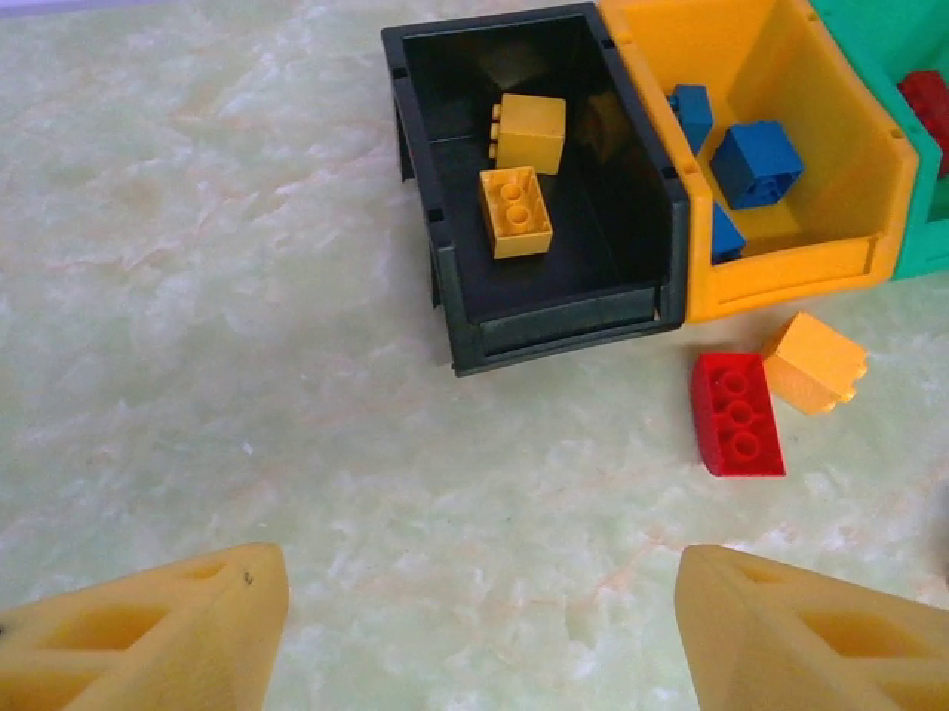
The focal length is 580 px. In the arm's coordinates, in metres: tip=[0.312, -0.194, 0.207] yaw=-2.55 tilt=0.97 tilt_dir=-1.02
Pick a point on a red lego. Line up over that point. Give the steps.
Red lego: at (737, 412)
Going straight down, the gripper lands at: (456, 601)
Error right in the picture ≈ 0.139 m
Error up in the picture ≈ 0.089 m
Picture right, in the arm's axes = (cos(yaw), sin(yaw)) = (cos(-2.55), sin(-2.55)) = (-0.830, -0.558)
Picture up, in the arm's axes = (-sin(yaw), cos(yaw)) = (0.558, -0.830)
Move = error right × picture right + error up × picture up = 0.139 × (-0.830, -0.558) + 0.089 × (0.558, -0.830) = (-0.066, -0.151) m
Goal = tip + move = (0.312, -0.194) + (-0.066, -0.151) = (0.246, -0.345) m
Length of the move = √((-0.066)² + (-0.151)²) = 0.165 m
Lined up already (within 0.02 m)? 0.165 ≥ 0.02, so no
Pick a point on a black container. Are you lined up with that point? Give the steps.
Black container: at (556, 319)
Going straight down, the gripper lands at: (456, 601)
Error right in the picture ≈ 0.045 m
Error up in the picture ≈ 0.125 m
Picture right, in the arm's axes = (cos(yaw), sin(yaw)) = (cos(-2.55), sin(-2.55)) = (-0.830, -0.558)
Picture up, in the arm's axes = (-sin(yaw), cos(yaw)) = (0.558, -0.830)
Move = error right × picture right + error up × picture up = 0.045 × (-0.830, -0.558) + 0.125 × (0.558, -0.830) = (0.032, -0.129) m
Goal = tip + move = (0.312, -0.194) + (0.032, -0.129) = (0.344, -0.323) m
Length of the move = √(0.032² + (-0.129)²) = 0.133 m
Lined up (within 0.02 m)? 0.133 ≥ 0.02, so no
